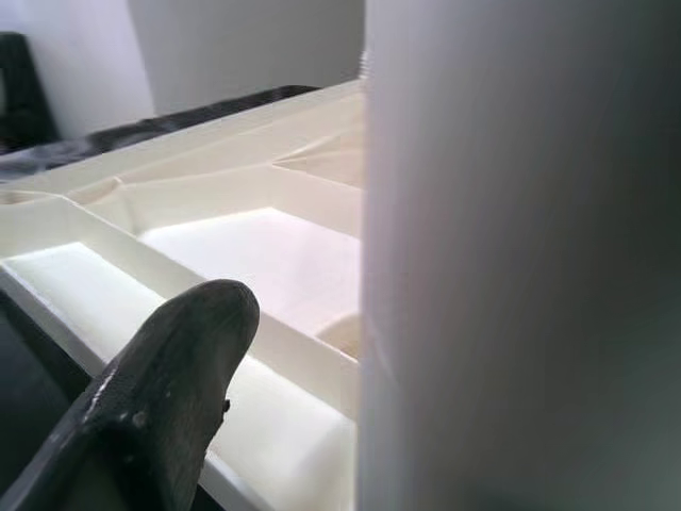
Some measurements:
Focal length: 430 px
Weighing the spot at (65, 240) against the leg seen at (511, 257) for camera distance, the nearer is the leg seen at (511, 257).
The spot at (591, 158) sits 6.8 centimetres from the camera.
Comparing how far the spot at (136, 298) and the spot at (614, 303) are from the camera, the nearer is the spot at (614, 303).
